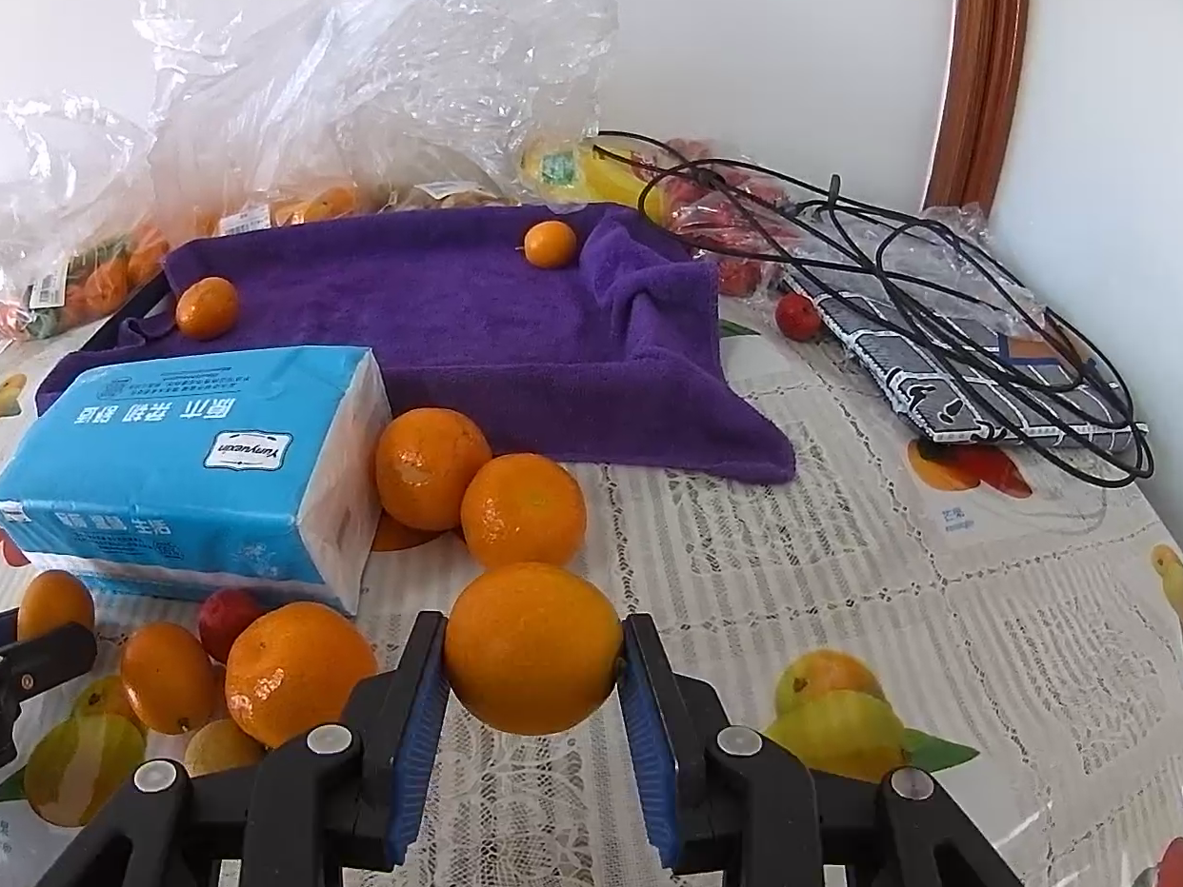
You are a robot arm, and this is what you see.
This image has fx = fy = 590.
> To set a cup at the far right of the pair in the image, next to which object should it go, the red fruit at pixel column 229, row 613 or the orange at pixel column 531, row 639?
the orange
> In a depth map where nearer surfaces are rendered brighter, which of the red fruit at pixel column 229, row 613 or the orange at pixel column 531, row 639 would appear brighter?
the orange
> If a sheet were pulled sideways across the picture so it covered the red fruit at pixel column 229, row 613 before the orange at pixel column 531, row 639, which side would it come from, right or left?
left
